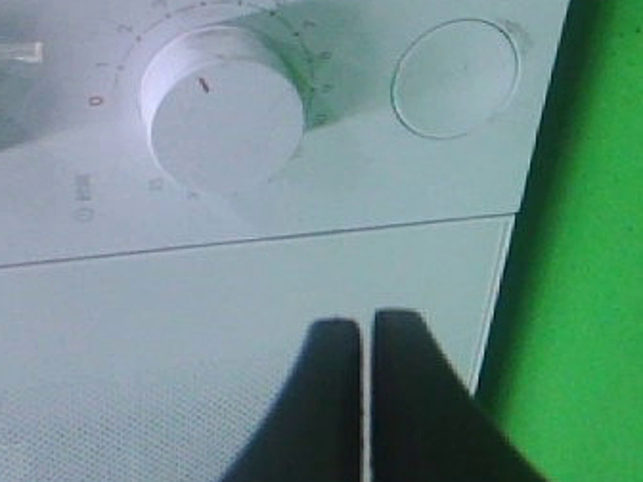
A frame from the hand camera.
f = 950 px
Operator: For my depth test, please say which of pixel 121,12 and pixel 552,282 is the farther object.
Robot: pixel 552,282
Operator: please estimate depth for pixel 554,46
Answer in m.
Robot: 0.239 m
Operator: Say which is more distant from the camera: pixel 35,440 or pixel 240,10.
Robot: pixel 35,440
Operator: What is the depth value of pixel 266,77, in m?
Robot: 0.208 m
